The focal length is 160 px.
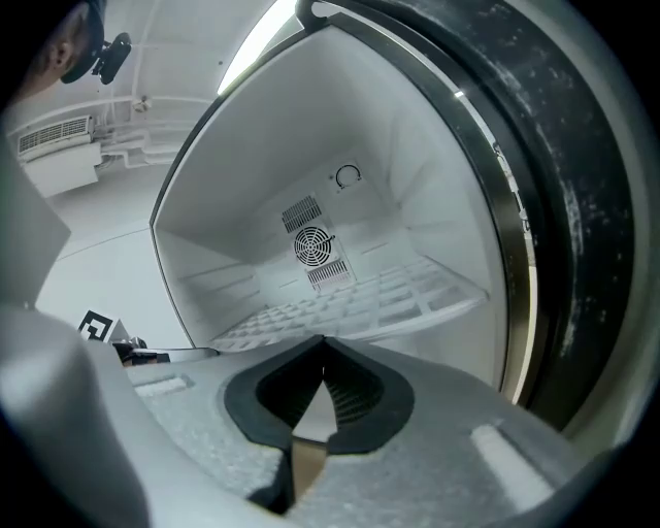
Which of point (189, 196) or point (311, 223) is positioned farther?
point (311, 223)

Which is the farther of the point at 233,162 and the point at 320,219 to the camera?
the point at 320,219

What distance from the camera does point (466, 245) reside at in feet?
0.28

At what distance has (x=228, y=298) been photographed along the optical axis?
0.933 ft

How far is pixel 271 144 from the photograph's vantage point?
0.18 metres

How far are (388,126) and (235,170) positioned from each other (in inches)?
8.19

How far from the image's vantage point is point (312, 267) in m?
0.33

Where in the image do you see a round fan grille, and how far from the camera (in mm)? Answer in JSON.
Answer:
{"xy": [311, 249], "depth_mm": 316}

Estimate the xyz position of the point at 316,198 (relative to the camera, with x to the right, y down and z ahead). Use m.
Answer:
(-0.025, -0.124, 0.296)

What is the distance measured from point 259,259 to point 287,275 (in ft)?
0.28

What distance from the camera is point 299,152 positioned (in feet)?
0.72

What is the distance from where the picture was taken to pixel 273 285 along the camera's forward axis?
0.37 metres

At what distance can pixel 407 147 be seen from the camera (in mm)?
99

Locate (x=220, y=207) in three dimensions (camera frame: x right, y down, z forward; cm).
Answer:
(-20.1, -9.8, 24.6)

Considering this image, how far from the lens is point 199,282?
0.24m

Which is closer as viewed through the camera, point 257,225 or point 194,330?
point 194,330

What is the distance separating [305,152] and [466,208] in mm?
247

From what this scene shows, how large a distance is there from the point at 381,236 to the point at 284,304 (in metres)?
0.28
